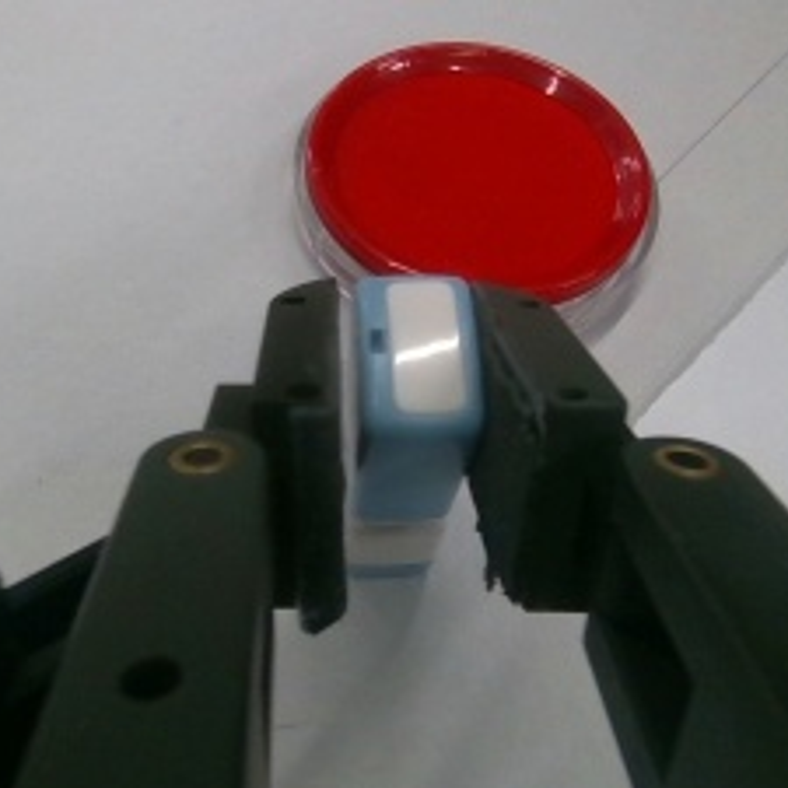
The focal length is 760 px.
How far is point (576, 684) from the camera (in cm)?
13.0
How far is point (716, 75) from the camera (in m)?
0.205
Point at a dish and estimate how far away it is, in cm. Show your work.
Pixel: (481, 166)
Endpoints: (311, 137), (649, 196)
Size in pixels = √((649 − 311)² + (196 − 137)²) = 343 px
Actual size ≈ 7.4 cm
Distance from the camera = focal length × actual size / size in pixels = 760 × 7.4 / 343 = 16.4 cm
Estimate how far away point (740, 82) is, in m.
0.204
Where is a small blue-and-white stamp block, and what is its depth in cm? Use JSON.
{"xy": [415, 397], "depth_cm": 9.6}
